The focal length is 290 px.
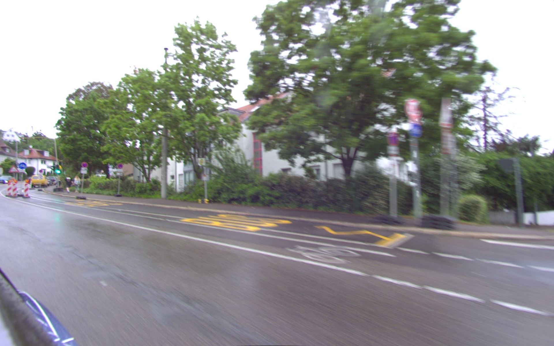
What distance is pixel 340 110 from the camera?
9.28 m

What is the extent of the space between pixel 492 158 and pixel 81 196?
3525cm

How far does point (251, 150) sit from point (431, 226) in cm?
1873

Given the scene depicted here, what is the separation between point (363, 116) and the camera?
465 inches

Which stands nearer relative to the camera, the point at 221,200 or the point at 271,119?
the point at 271,119

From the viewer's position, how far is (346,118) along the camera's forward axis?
11.7 meters

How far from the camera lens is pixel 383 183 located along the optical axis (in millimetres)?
10423

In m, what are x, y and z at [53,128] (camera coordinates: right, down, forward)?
(-25.42, -4.89, 33.33)

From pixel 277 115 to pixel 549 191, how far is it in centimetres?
3036

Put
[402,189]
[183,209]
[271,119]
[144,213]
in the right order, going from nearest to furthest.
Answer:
[271,119], [402,189], [144,213], [183,209]

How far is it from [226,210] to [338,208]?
4837 millimetres

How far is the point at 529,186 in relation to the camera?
24.3 metres

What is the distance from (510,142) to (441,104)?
2560 centimetres

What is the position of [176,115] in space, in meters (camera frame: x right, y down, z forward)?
(-5.44, -3.08, 16.20)

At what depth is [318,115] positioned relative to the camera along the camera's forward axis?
30.5 feet

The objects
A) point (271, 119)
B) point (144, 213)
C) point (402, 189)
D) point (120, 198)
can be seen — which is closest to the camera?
point (271, 119)

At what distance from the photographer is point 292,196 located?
42.9ft

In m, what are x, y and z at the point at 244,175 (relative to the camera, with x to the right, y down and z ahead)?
(-1.47, 0.20, 15.14)

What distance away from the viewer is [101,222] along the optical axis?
32.7ft

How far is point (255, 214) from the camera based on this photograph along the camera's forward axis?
11.2 meters

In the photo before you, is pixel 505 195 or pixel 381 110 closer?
pixel 381 110

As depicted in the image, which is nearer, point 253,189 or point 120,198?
point 253,189

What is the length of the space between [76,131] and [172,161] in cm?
1582
